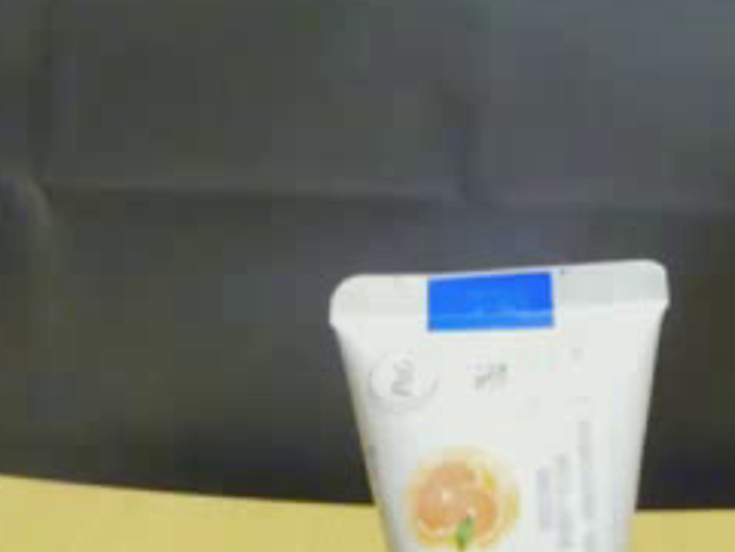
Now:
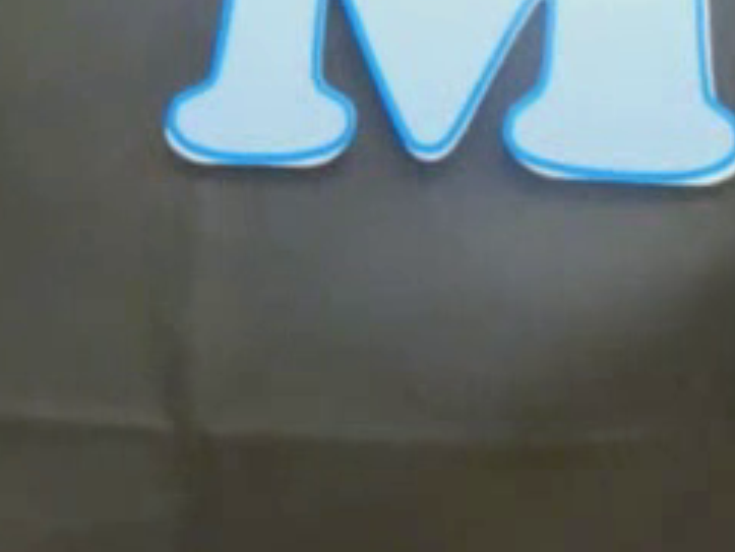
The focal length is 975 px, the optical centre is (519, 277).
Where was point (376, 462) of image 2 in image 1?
[660, 239]
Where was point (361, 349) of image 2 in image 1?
[650, 131]
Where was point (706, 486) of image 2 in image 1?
out of view
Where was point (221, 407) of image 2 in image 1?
[515, 185]
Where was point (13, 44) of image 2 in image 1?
out of view
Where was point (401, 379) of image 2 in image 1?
[686, 161]
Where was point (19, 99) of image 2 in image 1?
out of view
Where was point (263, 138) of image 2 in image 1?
out of view
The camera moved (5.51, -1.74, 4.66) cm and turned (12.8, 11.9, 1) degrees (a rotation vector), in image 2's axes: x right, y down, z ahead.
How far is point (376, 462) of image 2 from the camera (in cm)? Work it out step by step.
Same point in image 1: (660, 239)
Lens distortion: too large to triangulate
Depth by eye ≈ 66.9 cm
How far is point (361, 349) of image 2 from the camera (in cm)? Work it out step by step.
Same point in image 1: (650, 131)
Lens distortion: too large to triangulate
Depth by eye ≈ 66.2 cm
